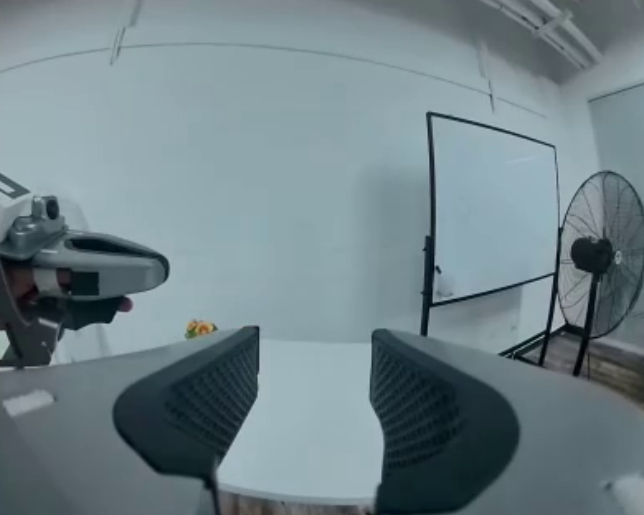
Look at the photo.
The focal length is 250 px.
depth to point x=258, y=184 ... 1114 mm
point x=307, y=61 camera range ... 1065 mm
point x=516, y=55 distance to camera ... 1397 mm
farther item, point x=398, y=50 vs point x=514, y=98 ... Point x=514, y=98
